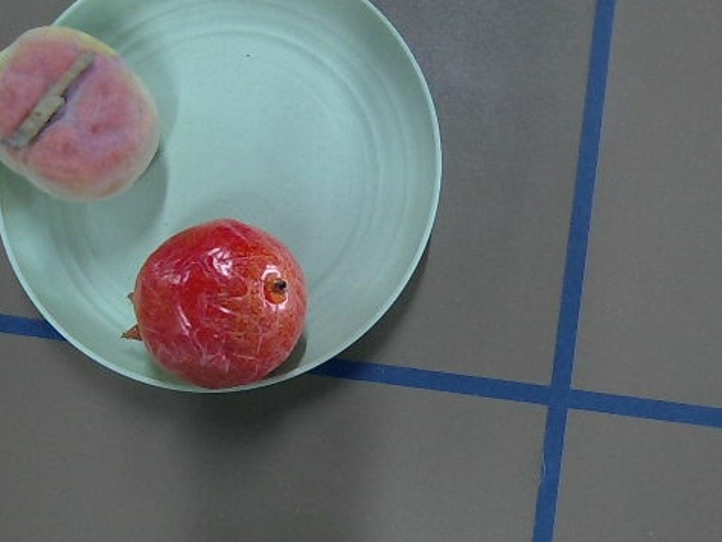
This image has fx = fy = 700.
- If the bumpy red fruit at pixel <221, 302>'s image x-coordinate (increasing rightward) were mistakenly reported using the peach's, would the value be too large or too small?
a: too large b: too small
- b
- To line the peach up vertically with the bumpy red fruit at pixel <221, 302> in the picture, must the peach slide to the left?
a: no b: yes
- a
